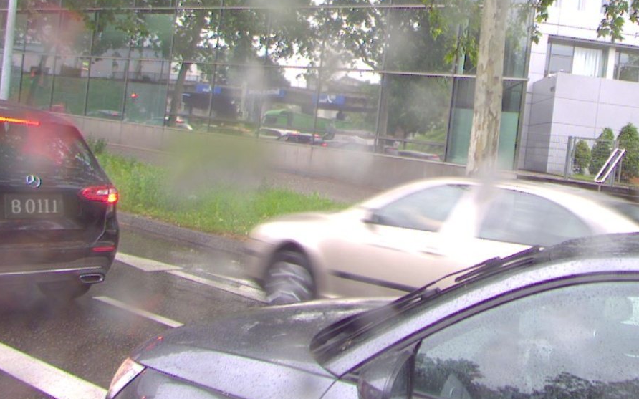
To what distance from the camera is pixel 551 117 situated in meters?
36.1

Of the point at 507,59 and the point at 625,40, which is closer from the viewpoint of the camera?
the point at 507,59

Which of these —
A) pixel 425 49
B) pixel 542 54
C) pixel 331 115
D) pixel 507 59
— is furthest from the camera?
pixel 542 54

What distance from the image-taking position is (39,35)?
163 feet

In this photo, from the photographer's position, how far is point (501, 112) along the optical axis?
9.65m

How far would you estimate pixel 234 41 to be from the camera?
3888 cm

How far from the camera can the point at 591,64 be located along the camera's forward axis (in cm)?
4284

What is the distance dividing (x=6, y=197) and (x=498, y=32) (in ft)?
21.6

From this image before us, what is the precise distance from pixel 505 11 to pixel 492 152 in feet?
6.20

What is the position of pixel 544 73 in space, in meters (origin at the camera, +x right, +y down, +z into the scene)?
(13.81, -7.43, 41.54)

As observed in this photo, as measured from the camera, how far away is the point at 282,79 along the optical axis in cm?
2448

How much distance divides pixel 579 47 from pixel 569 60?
3.79 meters

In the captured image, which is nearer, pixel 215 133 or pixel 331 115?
pixel 331 115

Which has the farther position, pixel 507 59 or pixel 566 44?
pixel 566 44

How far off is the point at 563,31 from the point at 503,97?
115 feet

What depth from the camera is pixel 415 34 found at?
103ft

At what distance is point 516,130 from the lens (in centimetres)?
1882

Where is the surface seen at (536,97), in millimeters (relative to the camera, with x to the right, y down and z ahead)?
(12960, -5854, 40507)

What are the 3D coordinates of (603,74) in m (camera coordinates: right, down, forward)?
(18.14, -7.64, 42.78)

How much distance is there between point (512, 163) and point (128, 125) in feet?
56.1

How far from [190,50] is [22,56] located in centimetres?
768

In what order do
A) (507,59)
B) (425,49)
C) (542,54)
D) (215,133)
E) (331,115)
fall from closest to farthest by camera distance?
(507,59)
(331,115)
(215,133)
(425,49)
(542,54)

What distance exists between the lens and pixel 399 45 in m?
29.1
